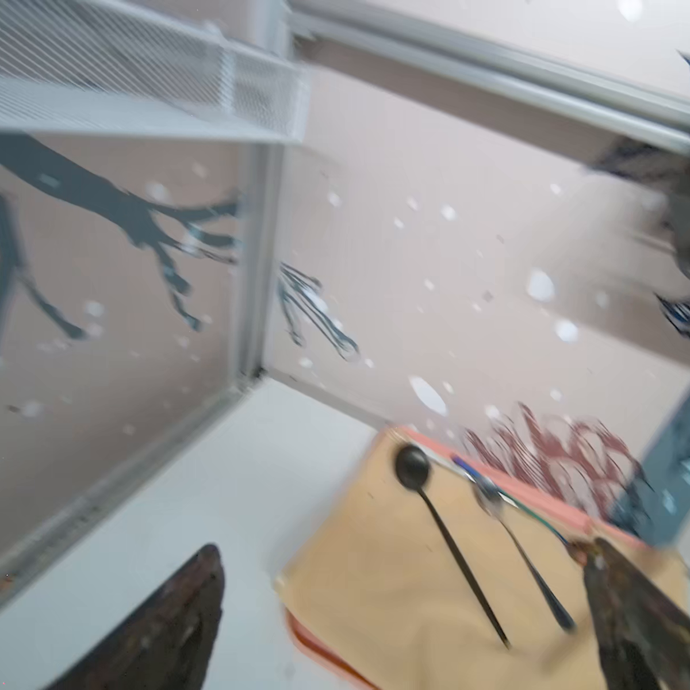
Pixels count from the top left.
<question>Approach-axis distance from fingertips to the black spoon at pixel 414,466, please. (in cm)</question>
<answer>28.5 centimeters</answer>
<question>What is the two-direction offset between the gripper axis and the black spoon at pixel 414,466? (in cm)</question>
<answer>1.6 centimeters to the right; 24.7 centimeters down</answer>
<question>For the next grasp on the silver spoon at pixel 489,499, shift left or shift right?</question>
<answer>right</answer>
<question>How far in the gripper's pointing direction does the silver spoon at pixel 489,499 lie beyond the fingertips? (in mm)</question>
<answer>269 millimeters</answer>
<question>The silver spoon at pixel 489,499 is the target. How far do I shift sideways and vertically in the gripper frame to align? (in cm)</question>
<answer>10.6 centimeters to the right; 28.2 centimeters down</answer>
